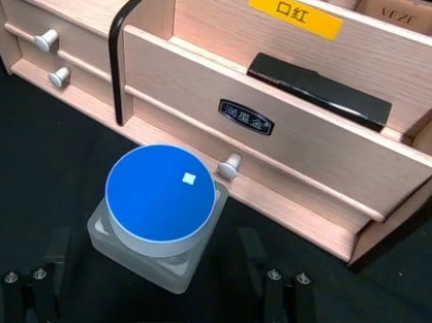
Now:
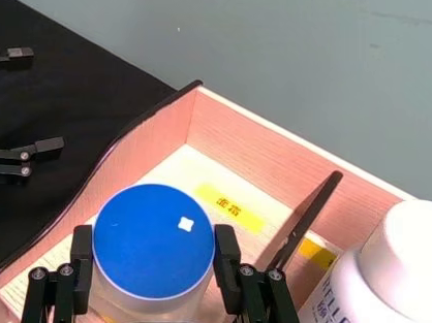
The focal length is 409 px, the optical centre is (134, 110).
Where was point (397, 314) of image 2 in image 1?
out of view
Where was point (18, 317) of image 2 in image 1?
out of view
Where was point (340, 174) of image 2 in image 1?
out of view
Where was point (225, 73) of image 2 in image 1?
out of view
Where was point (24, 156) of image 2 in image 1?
out of view
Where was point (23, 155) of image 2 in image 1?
out of view
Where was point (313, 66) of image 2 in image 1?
out of view
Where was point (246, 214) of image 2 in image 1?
out of view
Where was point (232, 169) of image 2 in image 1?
out of view
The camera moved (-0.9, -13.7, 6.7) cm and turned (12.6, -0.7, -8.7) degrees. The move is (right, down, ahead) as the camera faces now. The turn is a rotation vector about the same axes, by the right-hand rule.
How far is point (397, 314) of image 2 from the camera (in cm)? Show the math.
Match in image 1: out of view, so can't triangulate
Depth ≈ 13.8 cm
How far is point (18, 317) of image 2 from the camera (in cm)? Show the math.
Match in image 1: out of view, so can't triangulate
Depth ≈ 20.9 cm
